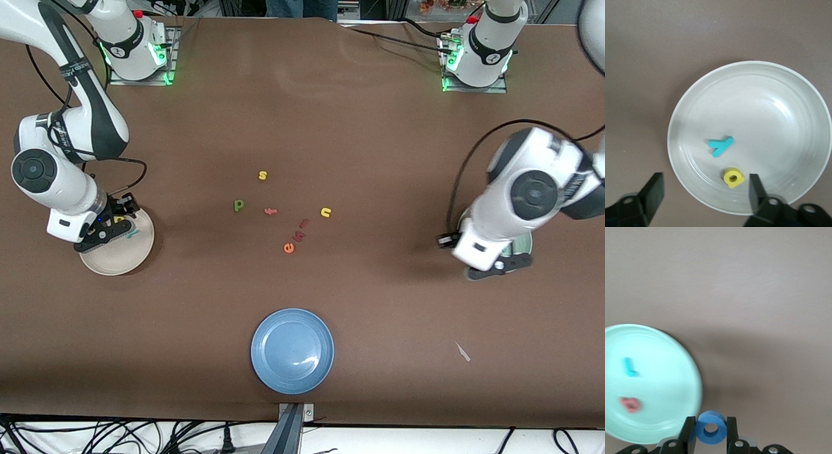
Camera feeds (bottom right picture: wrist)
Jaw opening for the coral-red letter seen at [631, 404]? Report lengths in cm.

2.8

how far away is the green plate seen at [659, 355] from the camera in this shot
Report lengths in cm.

31.2

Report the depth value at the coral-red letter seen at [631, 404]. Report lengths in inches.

13.1

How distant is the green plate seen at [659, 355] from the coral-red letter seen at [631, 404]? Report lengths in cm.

10.2

